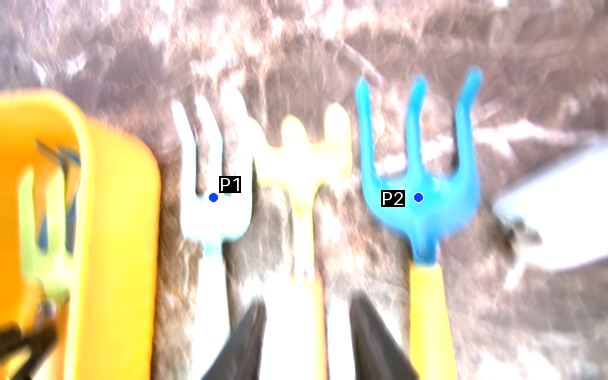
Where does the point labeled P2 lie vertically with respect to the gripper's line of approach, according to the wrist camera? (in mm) Up 20 mm.
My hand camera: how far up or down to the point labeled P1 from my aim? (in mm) Up 8 mm.
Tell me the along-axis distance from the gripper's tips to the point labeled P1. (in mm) Approx. 86 mm.
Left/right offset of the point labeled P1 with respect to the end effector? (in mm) Left 71 mm.
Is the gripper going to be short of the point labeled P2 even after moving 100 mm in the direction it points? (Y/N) N.
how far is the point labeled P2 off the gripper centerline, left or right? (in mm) Right 77 mm.
